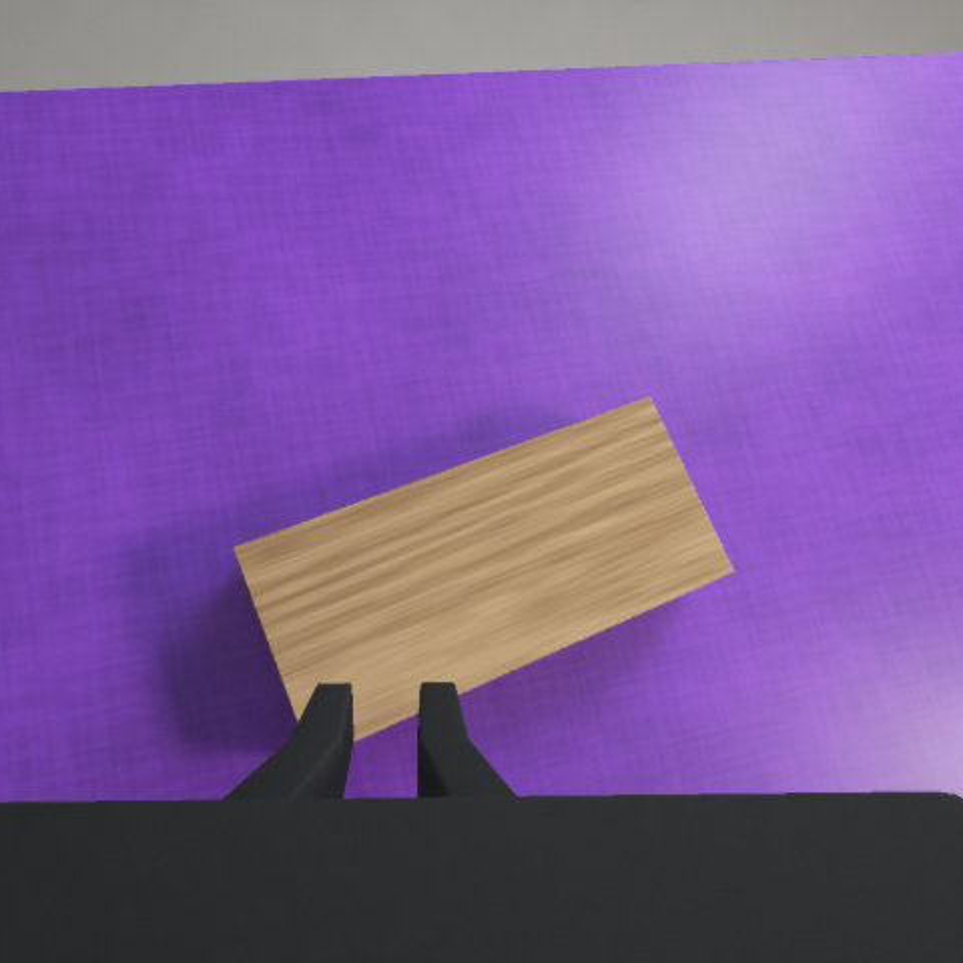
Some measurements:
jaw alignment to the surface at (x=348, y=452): left 19 mm; up 17 mm
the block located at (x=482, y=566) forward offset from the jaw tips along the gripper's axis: 78 mm
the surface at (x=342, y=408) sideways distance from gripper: left 21 mm
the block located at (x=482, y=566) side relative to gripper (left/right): right
